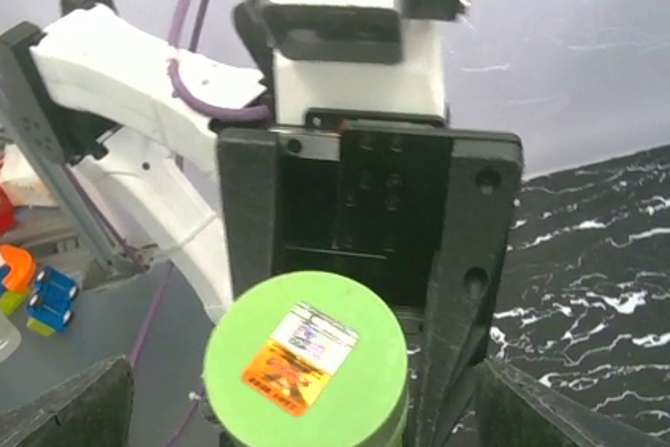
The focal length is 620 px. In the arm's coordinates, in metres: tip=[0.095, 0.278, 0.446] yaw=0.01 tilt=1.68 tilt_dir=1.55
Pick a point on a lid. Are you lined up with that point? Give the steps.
Lid: at (308, 354)
Spot straight below the gripper: (300, 371)
Error right in the image ≈ 0.003 m
Error up in the image ≈ 0.003 m
Image right, in the arm's axes = (cos(yaw), sin(yaw)) = (cos(0.01), sin(0.01)) = (1.000, 0.010)
Image up, in the arm's axes = (-sin(yaw), cos(yaw)) = (-0.010, 1.000)
Move = error right · image right + error up · image up = 0.003 · (1.000, 0.010) + 0.003 · (-0.010, 1.000) = (0.003, 0.003) m
New position = tip + move = (0.095, 0.278) + (0.003, 0.003) = (0.098, 0.281) m
Length of the move = √(0.003² + 0.003²) = 0.004 m
Lined up (within 0.02 m)? 0.004 < 0.02, so yes
